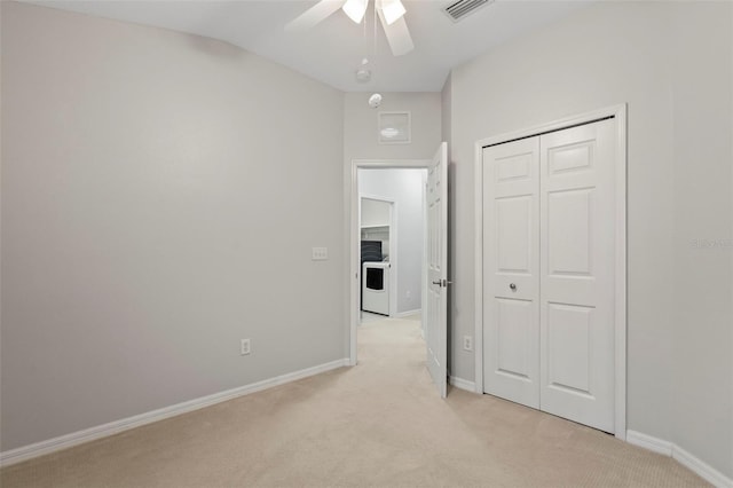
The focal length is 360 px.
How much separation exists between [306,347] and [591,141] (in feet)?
8.79

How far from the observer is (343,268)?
11.4ft

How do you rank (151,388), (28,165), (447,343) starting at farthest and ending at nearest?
(447,343)
(151,388)
(28,165)

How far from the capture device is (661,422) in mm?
1999

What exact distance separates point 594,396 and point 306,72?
3.27 meters

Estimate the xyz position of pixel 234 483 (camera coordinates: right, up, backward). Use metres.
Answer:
(-0.64, -1.15, -1.72)

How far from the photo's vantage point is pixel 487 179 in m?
2.78

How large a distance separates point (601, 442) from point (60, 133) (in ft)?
11.9

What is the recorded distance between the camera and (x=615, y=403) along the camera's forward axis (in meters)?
2.16

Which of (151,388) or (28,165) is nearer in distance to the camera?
(28,165)

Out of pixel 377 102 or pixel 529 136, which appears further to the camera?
pixel 529 136

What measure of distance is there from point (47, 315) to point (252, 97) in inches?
78.4

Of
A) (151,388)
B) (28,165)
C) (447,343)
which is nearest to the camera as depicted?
(28,165)

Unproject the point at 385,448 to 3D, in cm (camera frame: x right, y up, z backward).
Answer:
(11, -116, -203)

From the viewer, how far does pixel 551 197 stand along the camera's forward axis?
244cm

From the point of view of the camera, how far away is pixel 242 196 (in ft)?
9.21

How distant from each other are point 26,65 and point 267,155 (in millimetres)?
1467

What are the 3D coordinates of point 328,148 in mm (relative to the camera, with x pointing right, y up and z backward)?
(-359, 894, -3352)

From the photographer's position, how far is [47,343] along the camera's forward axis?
2053mm

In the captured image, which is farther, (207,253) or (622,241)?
(207,253)

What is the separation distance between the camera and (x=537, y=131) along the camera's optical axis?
249cm

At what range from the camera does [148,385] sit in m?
2.36

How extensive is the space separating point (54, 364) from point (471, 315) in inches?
109
